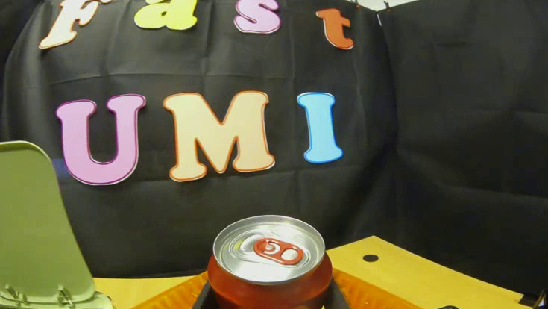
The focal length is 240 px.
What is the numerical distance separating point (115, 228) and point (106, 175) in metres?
0.180

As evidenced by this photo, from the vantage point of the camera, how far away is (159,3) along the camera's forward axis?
0.570 metres

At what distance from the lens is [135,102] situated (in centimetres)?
56.2

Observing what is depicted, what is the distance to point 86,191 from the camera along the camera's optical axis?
0.505 meters

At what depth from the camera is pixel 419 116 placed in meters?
0.838

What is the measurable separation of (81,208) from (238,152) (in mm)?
527

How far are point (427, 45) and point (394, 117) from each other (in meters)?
0.417

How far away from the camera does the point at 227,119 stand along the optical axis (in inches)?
27.04

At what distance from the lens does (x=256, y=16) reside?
0.722 meters

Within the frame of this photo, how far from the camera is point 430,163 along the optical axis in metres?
0.808

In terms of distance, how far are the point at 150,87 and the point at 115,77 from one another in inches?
4.81

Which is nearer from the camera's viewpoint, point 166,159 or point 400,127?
point 166,159

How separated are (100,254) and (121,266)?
0.080 metres

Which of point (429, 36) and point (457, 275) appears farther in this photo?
point (429, 36)

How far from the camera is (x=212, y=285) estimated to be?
94 millimetres

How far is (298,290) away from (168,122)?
631 millimetres

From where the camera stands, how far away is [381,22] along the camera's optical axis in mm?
932

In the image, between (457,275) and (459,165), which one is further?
(459,165)

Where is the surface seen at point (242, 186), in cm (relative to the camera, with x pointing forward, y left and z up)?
(70.4, 9.5, -11.2)

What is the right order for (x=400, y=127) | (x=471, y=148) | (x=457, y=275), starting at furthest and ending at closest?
(x=400, y=127) > (x=471, y=148) > (x=457, y=275)

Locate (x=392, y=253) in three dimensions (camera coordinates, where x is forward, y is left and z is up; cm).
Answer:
(64.4, -39.5, -36.7)

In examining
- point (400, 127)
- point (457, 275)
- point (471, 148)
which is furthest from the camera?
point (400, 127)

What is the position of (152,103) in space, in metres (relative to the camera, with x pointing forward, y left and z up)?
(0.588, 0.342, 0.167)
